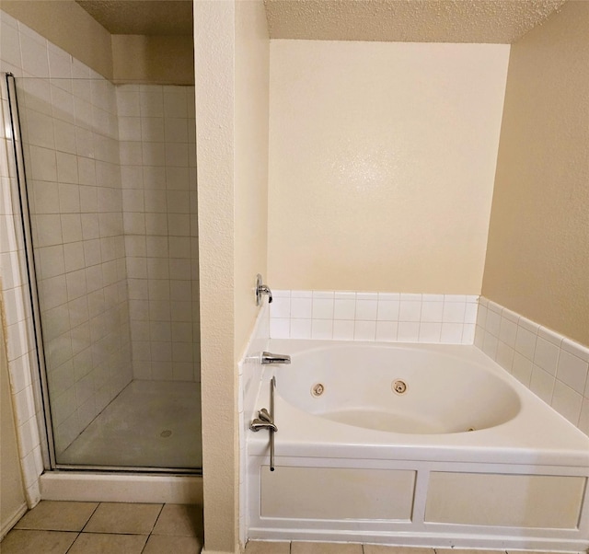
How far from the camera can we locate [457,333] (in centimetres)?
202

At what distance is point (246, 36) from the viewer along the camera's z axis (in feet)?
3.54

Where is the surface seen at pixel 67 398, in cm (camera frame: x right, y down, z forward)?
(-112, 60, 166)

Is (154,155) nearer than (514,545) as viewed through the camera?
No

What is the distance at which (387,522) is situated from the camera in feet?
4.18

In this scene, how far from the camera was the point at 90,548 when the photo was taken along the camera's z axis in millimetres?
1246

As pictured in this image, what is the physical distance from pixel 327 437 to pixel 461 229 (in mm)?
1392

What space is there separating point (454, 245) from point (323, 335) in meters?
0.93

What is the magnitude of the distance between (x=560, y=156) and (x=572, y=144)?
7cm

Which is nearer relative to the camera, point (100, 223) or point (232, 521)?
point (232, 521)

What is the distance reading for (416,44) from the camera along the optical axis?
176 centimetres

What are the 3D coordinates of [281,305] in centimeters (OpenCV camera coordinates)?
(-8, 18, 203)

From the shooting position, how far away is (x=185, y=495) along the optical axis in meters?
1.45

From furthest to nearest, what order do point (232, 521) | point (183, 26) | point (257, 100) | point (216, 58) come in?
point (183, 26) > point (257, 100) > point (232, 521) > point (216, 58)

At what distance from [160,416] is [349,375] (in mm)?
1129

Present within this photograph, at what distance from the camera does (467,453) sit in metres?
1.20

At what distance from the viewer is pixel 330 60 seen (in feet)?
5.86

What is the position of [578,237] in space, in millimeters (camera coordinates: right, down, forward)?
(1085, -150, 1279)

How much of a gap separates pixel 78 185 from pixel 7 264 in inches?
26.3

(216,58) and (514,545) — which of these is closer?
(216,58)

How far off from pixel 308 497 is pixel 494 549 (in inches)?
29.1

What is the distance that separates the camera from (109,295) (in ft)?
6.86

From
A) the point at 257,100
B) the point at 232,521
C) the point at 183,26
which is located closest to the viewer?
the point at 232,521
